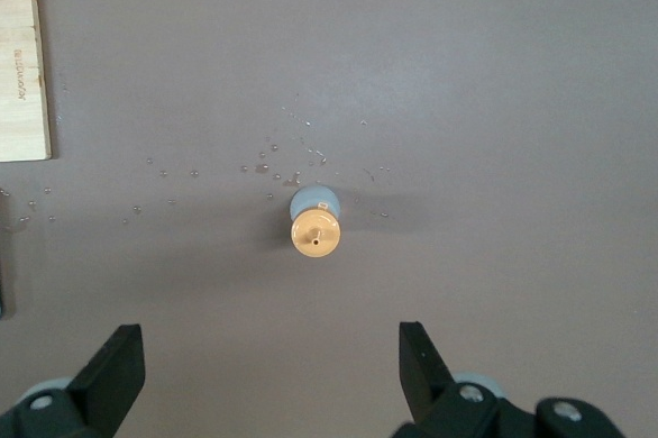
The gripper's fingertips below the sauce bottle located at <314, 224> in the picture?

yes

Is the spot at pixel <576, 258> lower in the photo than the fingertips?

no

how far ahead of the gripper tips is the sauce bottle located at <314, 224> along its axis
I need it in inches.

about 11.8 in

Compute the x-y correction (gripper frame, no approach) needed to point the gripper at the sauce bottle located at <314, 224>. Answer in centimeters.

right by 2.8 cm and down by 3.3 cm

